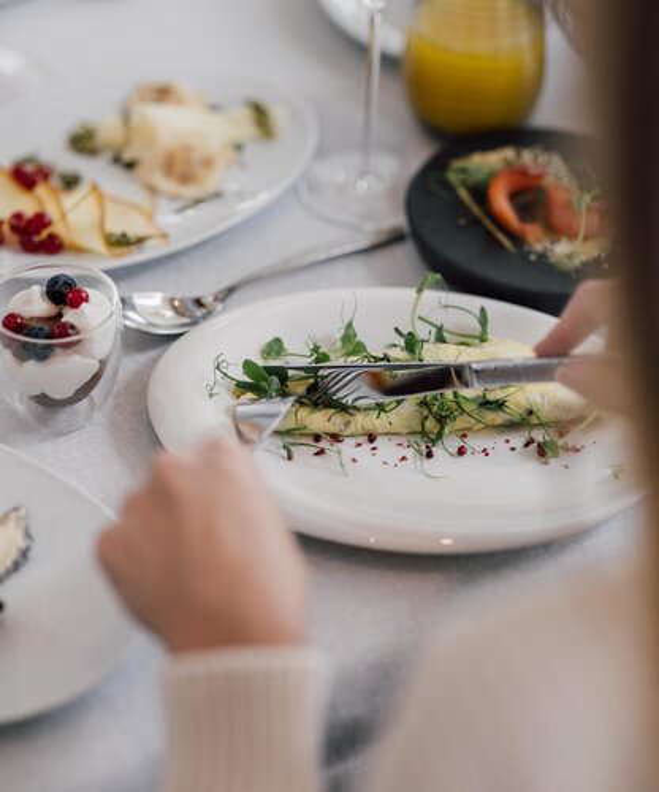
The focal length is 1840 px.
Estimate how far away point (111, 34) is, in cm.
146.1
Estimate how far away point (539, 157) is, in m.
1.261
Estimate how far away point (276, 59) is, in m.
1.448
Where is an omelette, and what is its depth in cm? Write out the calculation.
Location: (449, 403)
Edges: (243, 396), (579, 396)
Size in the image = 579 - 243 = 336 px
True size ≈ 18.5 cm
Depth = focal length × true size / size in the image = 1840 × 18.5 / 336 = 101.3 cm
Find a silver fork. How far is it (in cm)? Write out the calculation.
Location: (278, 409)
Edges: (236, 430), (358, 374)
Size in the image = √((358 - 236)² + (430 - 374)²) = 134 px
True size ≈ 7.3 cm
Depth = focal length × true size / size in the image = 1840 × 7.3 / 134 = 100.2 cm
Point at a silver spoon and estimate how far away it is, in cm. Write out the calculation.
Location: (211, 304)
Edges: (125, 323), (404, 228)
Size in the image = √((404 - 125)² + (323 - 228)²) = 295 px
True size ≈ 18.0 cm
Depth = focal length × true size / size in the image = 1840 × 18.0 / 295 = 112.3 cm
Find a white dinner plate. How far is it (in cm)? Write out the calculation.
Location: (392, 469)
Edges: (163, 360), (615, 512)
Size in the image = √((615 - 163)² + (512 - 360)²) = 477 px
True size ≈ 25.5 cm
Depth = focal length × true size / size in the image = 1840 × 25.5 / 477 = 98.4 cm
